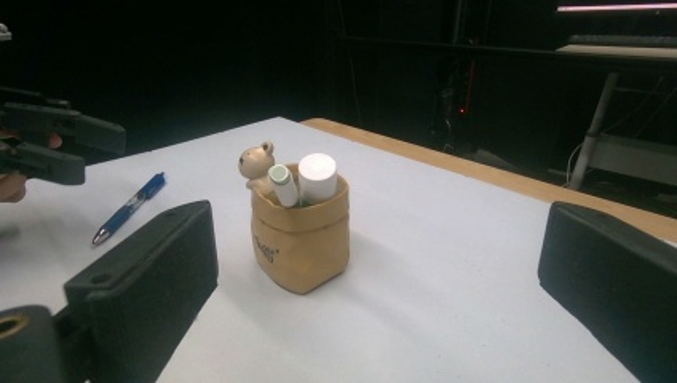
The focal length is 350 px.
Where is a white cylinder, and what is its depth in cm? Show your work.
Position in the image: (316, 176)
Edge pixels: (318, 153), (318, 201)
Size in the image = 201 - 153 = 48 px
True size ≈ 3.2 cm
Depth = focal length * true size / size in the image = 350 * 3.2 / 48 = 23.3 cm
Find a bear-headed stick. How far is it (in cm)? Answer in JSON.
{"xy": [257, 163], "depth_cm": 25.1}
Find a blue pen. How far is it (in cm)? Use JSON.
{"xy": [126, 209], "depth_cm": 36.3}
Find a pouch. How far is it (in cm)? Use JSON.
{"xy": [300, 240], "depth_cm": 24.3}
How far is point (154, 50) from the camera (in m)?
1.059
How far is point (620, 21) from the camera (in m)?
1.428
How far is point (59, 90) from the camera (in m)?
0.914
